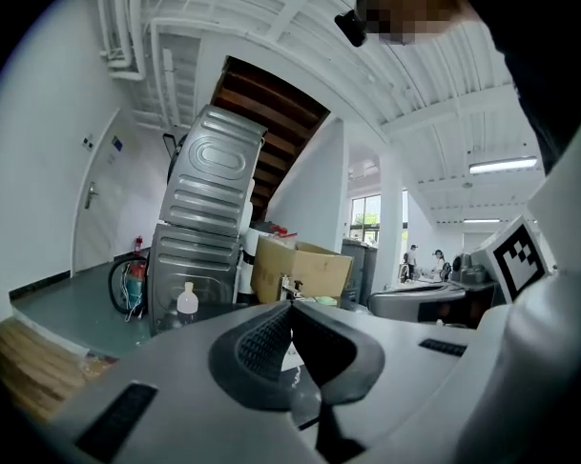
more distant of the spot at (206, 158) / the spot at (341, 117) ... the spot at (341, 117)
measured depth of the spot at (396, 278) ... 1.51 metres
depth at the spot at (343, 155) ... 1.33 metres
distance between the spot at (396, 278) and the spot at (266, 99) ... 2.62 metres
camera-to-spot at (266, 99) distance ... 1.27 metres
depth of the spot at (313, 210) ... 1.60 metres
